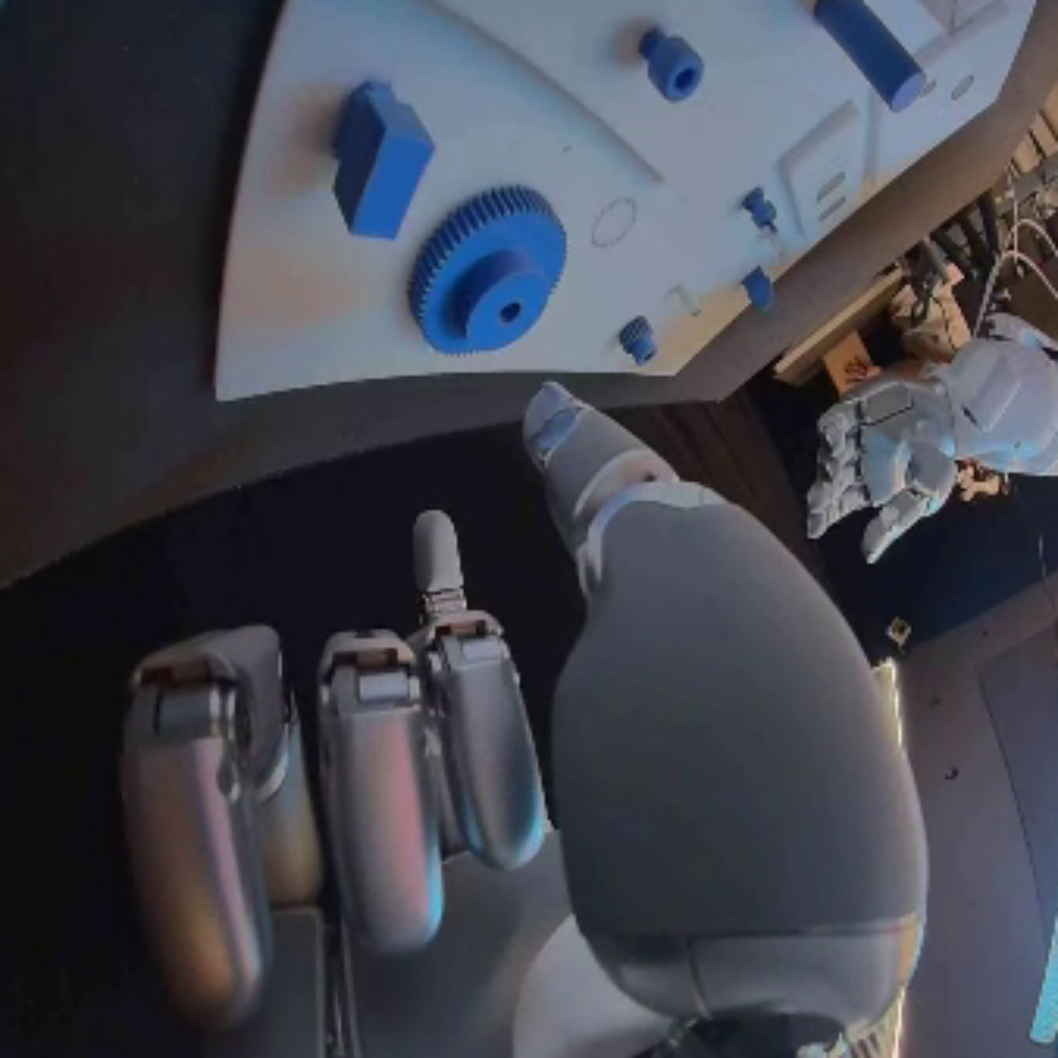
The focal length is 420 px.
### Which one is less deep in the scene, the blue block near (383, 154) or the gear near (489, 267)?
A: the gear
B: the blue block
B: the blue block

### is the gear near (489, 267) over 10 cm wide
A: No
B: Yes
A: No

